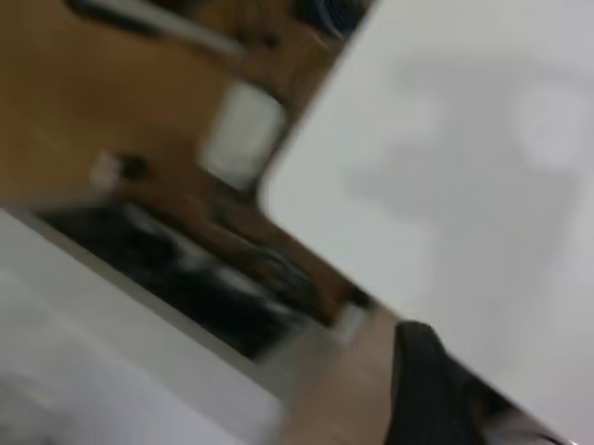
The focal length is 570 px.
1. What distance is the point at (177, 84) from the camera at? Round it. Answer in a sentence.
The camera's distance to the point at (177, 84) comes out to 60in.
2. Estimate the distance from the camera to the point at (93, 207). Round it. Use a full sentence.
Looking through the camera, the point at (93, 207) is about 54in away.
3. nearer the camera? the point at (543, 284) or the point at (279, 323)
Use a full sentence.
For the point at (543, 284) versus the point at (279, 323), closer to the camera is the point at (543, 284).
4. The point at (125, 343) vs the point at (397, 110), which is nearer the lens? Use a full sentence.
When the point at (125, 343) and the point at (397, 110) are compared by distance to the camera, the closer is the point at (397, 110).
